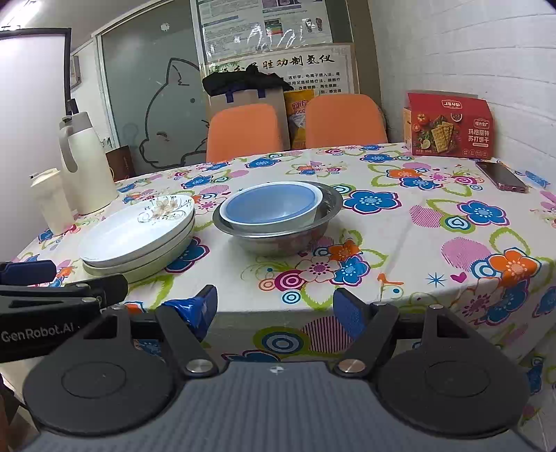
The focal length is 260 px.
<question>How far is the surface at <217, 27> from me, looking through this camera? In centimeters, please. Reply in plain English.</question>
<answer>From the viewpoint of this photo, the surface at <217, 27> is 121.9 cm away.</answer>
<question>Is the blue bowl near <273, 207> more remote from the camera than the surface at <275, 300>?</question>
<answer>Yes</answer>
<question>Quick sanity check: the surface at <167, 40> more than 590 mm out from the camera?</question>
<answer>Yes</answer>
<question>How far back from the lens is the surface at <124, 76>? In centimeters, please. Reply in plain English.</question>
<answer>The surface at <124, 76> lies at roughly 141.1 cm from the camera.</answer>
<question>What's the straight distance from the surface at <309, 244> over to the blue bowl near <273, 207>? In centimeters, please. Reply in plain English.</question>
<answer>distance from the surface at <309, 244> to the blue bowl near <273, 207> is roughly 8.5 cm</answer>
